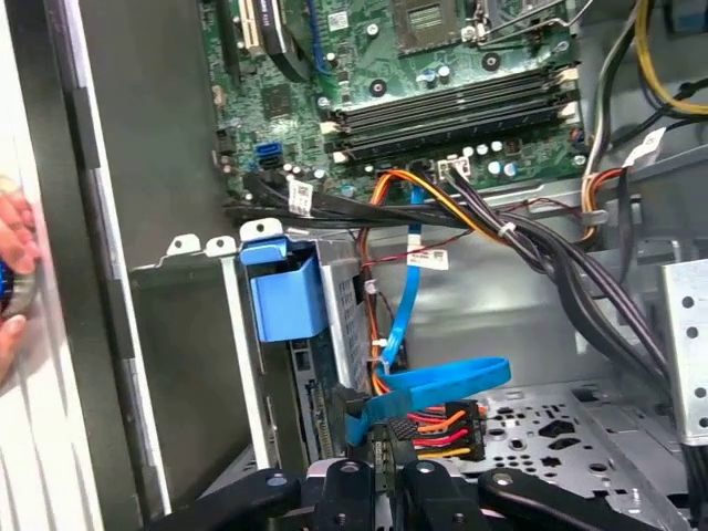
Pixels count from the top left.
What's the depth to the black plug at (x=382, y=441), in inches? 5.4 in
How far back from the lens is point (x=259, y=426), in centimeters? 17.9 cm
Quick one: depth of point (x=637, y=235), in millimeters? 221 mm
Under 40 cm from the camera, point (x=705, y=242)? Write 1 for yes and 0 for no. 1
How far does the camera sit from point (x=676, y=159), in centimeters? 17.4 cm
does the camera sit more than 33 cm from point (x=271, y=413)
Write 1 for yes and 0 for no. 0
